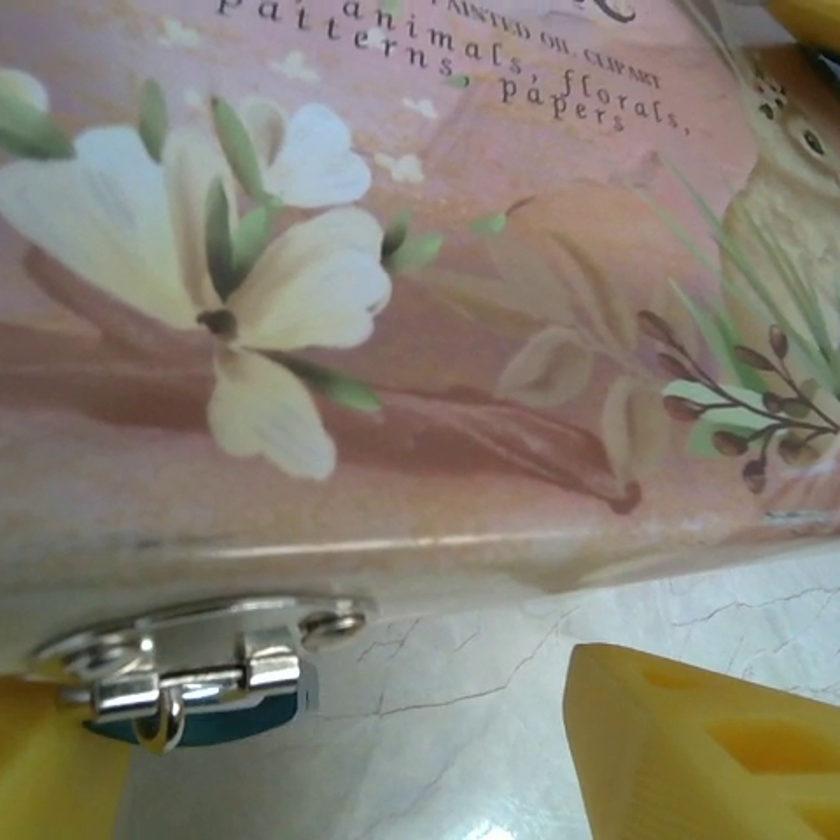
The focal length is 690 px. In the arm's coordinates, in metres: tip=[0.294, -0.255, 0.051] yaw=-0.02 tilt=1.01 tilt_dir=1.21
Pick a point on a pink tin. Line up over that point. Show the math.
Pink tin: at (373, 333)
Going straight down, the gripper lands at: (350, 682)
Error right in the picture ≈ -0.025 m (as if seen from straight overhead; perspective puts the point's pixel right of the landing spot)
Error up in the picture ≈ 0.016 m
Picture right, in the arm's axes = (cos(yaw), sin(yaw)) = (cos(-0.02), sin(-0.02)) = (1.000, -0.020)
Picture up, in the arm's axes = (-sin(yaw), cos(yaw)) = (0.020, 1.000)
Move = error right × picture right + error up × picture up = -0.025 × (1.000, -0.020) + 0.016 × (0.020, 1.000) = (-0.025, 0.017) m
Target = tip + move = (0.294, -0.255) + (-0.025, 0.017) = (0.269, -0.238) m
Length of the move = √((-0.025)² + 0.017²) = 0.030 m
Lined up before the move (within 0.02 m)? 0.030 ≥ 0.02, so no
